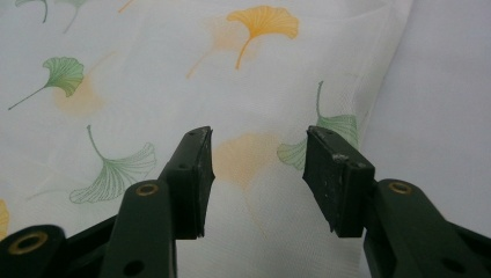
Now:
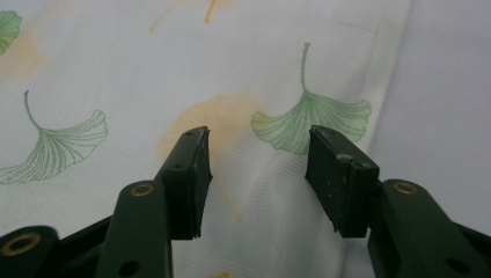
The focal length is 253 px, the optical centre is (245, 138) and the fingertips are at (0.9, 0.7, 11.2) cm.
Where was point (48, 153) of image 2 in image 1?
[109, 178]
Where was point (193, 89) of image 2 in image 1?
[226, 127]
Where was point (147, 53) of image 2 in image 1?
[186, 96]
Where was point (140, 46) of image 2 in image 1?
[180, 90]
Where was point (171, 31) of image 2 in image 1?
[206, 77]
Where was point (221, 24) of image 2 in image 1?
[249, 71]
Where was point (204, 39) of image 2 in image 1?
[234, 84]
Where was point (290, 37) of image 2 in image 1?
[305, 80]
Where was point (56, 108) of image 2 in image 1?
[114, 141]
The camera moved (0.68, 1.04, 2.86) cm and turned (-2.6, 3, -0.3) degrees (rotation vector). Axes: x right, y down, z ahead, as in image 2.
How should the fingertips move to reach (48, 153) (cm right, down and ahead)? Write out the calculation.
In image 1: (109, 178)
Lens distortion: small
Without the rotation = (109, 178) rotated by (2.6, -3, 0.3) degrees = (92, 167)
Parallax in x = 92 - 48 = 44 px
Pixels from centre = 92 - 245 = -153 px
Depth = (focal length * move right - pixels from centre * move ahead) / parallax = (253 * 0.68 - (-153) * 2.86) / 44 = (172.04 - (-437.58)) / 44 = 609.62 / 44 = 13.9 cm
Right of the camera ~ -11.0 cm
Down from the camera ~ 0.8 cm
From the fingertips = (right, down, depth) - fingertips = (-11.0, 0.8, 13.9) - (0.9, 0.7, 11.2) = (-11.9, 0.1, 2.7) cm
If I closed now, would that point be between the fingertips? no
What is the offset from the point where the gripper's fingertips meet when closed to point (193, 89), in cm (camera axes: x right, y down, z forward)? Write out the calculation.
In image 1: (226, 127)
Lens distortion: small
Without the rotation = (226, 127) rotated by (2.6, -3, 0.3) degrees = (213, 115)
Parallax in y = 115 - 89 = 26 px
Pixels from centre = 115 - 138 = -23 px
Depth = (focal length * move down - pixels from centre * move ahead) / parallax = (253 * 1.04 - (-23) * 2.86) / 26 = (263.12 - (-65.78)) / 26 = 328.9 / 26 = 12.6 cm
Right of the camera = (x - centre x) * depth / focal length = (193 - 245) * 12.6 / 253 = -2.6 cm
Down from the camera = (y - centre y) * depth / focal length = (89 - 138) * 12.6 / 253 = -2.4 cm
From the fingertips = (right, down, depth) - fingertips = (-2.6, -2.4, 12.6) - (0.9, 0.7, 11.2) = (-3.5, -3.1, 1.4) cm
If I closed now, would that point be between the fingertips? no
